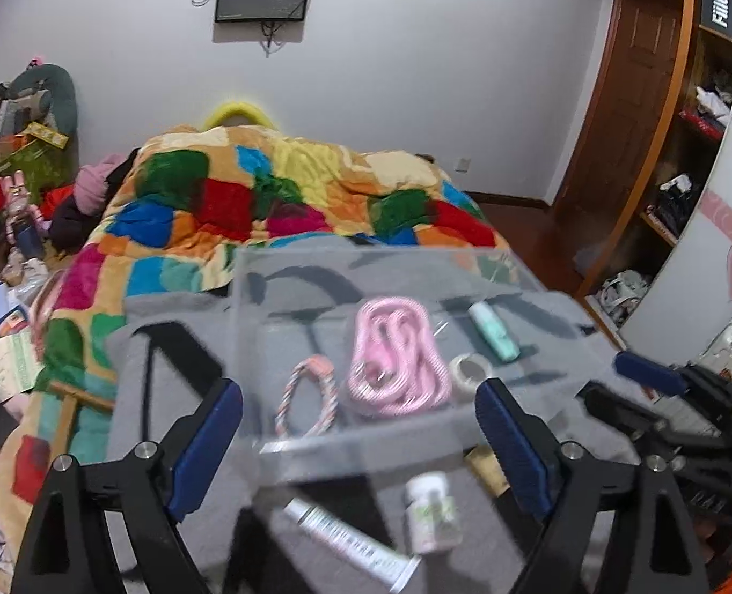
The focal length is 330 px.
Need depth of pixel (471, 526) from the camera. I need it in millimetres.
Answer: 170 millimetres.
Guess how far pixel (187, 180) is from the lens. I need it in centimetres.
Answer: 54.2 centimetres.
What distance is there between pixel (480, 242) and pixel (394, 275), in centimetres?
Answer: 45.8 centimetres.
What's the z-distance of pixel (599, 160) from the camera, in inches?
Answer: 64.7 inches.
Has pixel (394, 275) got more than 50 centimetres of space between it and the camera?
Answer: Nope.
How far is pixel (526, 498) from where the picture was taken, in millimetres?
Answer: 65 millimetres.
